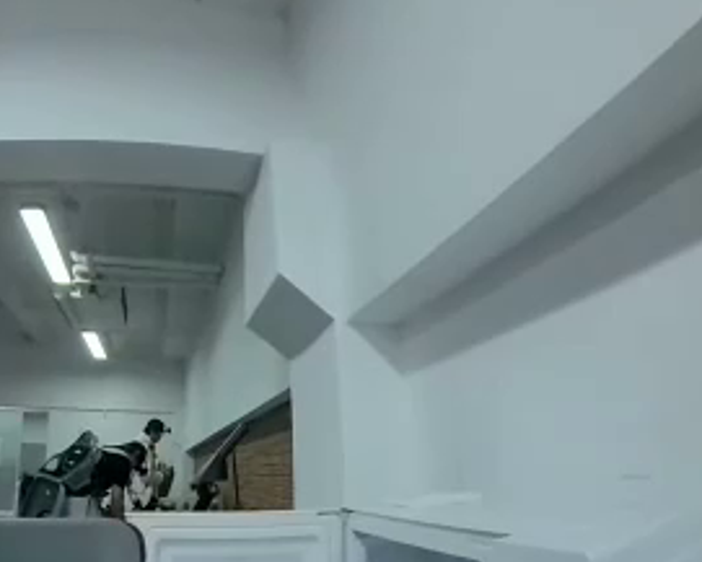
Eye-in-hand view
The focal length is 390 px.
Operator: Compare the surface at (161, 317) with the surface at (540, 348): which one is closer to the camera?
Robot: The surface at (540, 348).
Operator: Work out how far the surface at (16, 327) is from the camera's viewpoint. In centimetres, please.
Robot: 430.0cm.
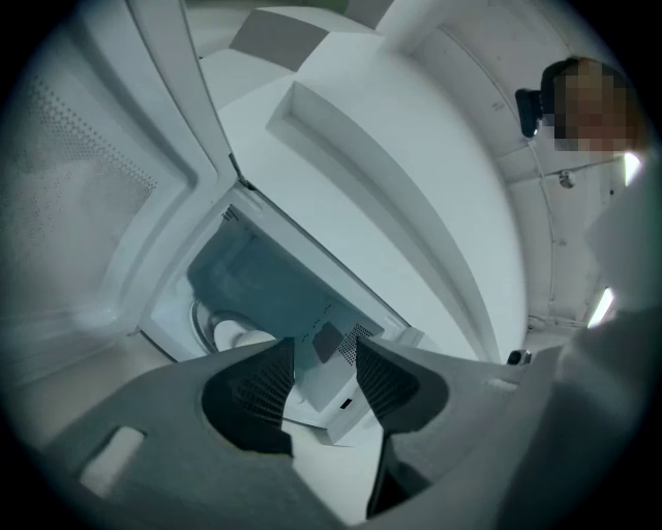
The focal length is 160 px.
Operator: Compare the surface at (425, 233) with the surface at (308, 148): which one is closer to the camera?
Robot: The surface at (308, 148).
Operator: Work out how far the surface at (387, 155) is from the camera's viewpoint. In centimetres, please.
Robot: 47.8cm.
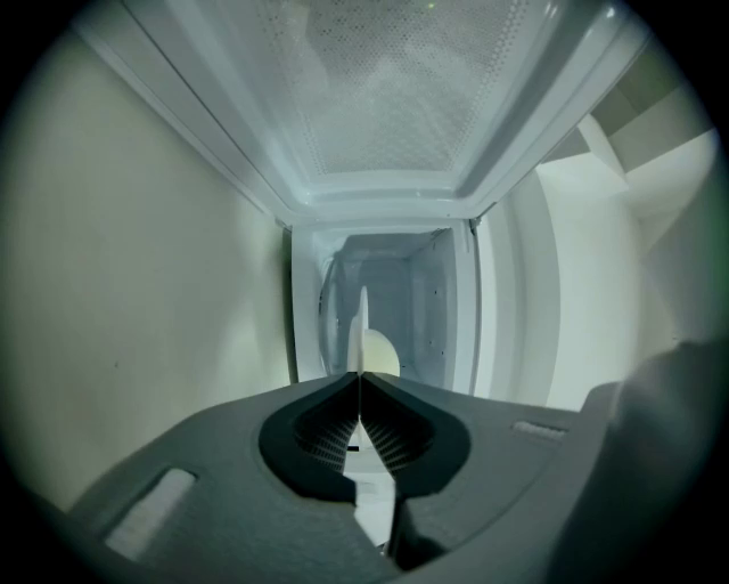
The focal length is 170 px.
Operator: Compare the surface at (230, 248) with the surface at (257, 316): which one is closer to the camera?
Robot: The surface at (230, 248).
Operator: Work out how far the surface at (309, 359) is from the camera's viewpoint. In centimetres, please.
Robot: 20.5cm.
